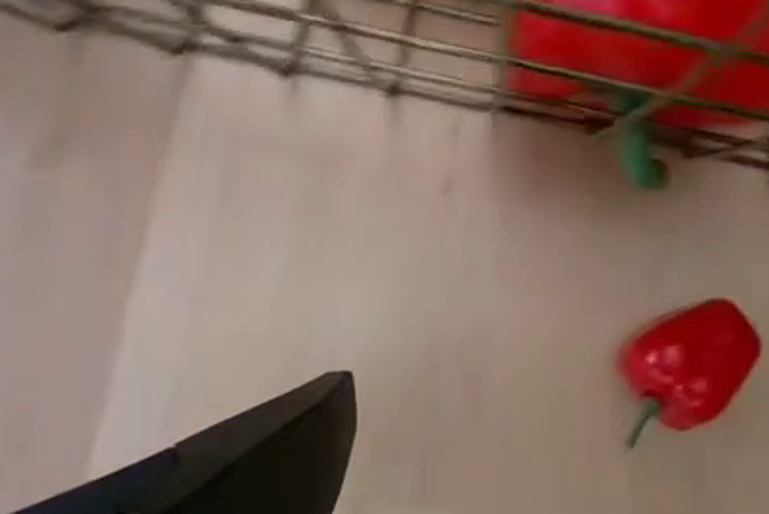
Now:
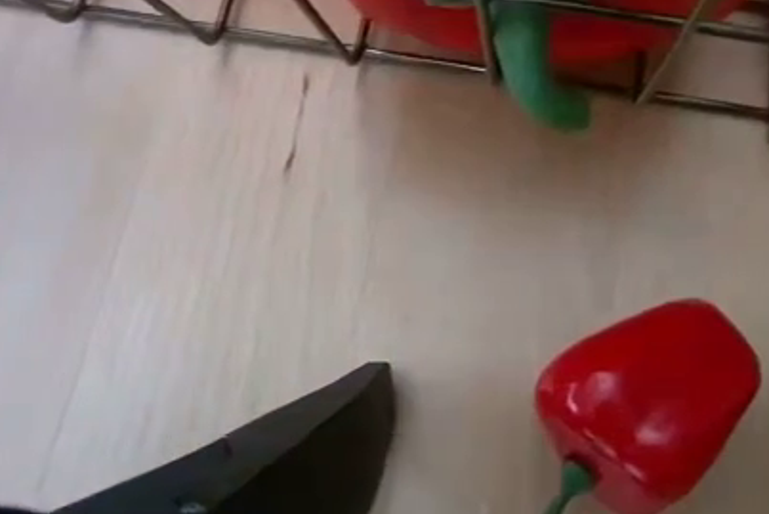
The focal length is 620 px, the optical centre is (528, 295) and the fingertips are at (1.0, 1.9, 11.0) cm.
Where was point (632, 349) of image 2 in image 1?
[688, 330]
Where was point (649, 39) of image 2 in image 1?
[704, 125]
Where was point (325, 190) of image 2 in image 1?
[472, 205]
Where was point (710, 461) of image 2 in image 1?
[730, 397]
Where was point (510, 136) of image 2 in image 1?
[598, 174]
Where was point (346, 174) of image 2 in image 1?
[486, 196]
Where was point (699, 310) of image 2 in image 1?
[726, 306]
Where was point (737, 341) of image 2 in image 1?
[748, 326]
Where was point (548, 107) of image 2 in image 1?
[645, 180]
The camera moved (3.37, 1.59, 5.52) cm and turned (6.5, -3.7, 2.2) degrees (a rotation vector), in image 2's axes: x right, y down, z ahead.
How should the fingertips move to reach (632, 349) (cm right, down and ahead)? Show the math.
Match in image 1: (688, 330)
Lens distortion: small
With the camera's turn undone = (688, 330) rotated by (-6.5, 3.7, -2.2) degrees = (736, 396)
Parallax in x = 736 - 632 = 104 px
Pixels from centre = 736 - 528 = 208 px
Depth = (focal length × move right - pixels from centre × move ahead) / parallax = (620 × 3.37 - 208 × 5.52) / 104 = (2089.4 - 1148.16) / 104 = 941.24 / 104 = 9.1 cm
Right of the camera = (x - centre x) × depth / focal length = (632 - 528) × 9.1 / 620 = 1.5 cm
Down from the camera = (y - centre y) × depth / focal length = (349 - 295) × 9.1 / 620 = 0.8 cm
Offset = (right, down, depth) - fingertips = (1.5, 0.8, 9.1) - (1.0, 1.9, 11.0) = (0.5, -1.1, -1.9) cm
Is that point where the fingertips would close? maybe
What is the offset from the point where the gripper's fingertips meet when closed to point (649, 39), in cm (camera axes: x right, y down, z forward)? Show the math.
Match in image 1: (704, 125)
Lens distortion: small
With the camera's turn undone = (704, 125) rotated by (-6.5, 3.7, -2.2) degrees = (738, 189)
Parallax in y = 189 - 39 = 150 px
Pixels from centre = 189 - 295 = -106 px
Depth = (focal length × move down - pixels from centre × move ahead) / parallax = (620 × 1.59 - (-106) × 5.52) / 150 = (985.8 - (-585.12)) / 150 = 1570.92 / 150 = 10.5 cm
Right of the camera = (x - centre x) × depth / focal length = (649 - 528) × 10.5 / 620 = 2.0 cm
Down from the camera = (y - centre y) × depth / focal length = (39 - 295) × 10.5 / 620 = -4.3 cm
Offset = (right, down, depth) - fingertips = (2.0, -4.3, 10.5) - (1.0, 1.9, 11.0) = (1.0, -6.2, -0.5) cm
Is that point where the fingertips would close? no
